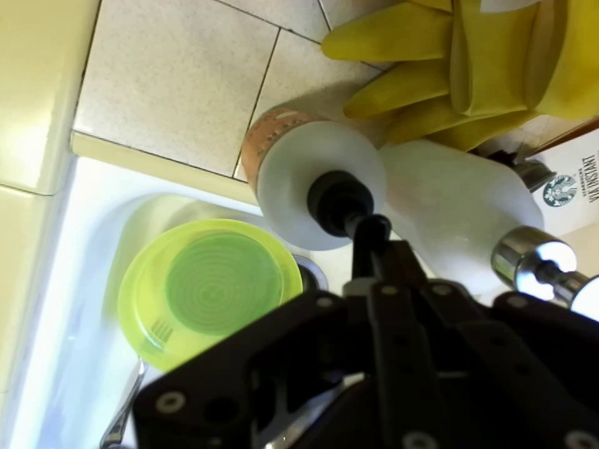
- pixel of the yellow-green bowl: column 141, row 294
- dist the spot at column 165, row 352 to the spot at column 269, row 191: 12.9 inches.
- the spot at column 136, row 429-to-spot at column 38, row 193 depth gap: 8.6 inches.
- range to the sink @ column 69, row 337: 15.5 inches.
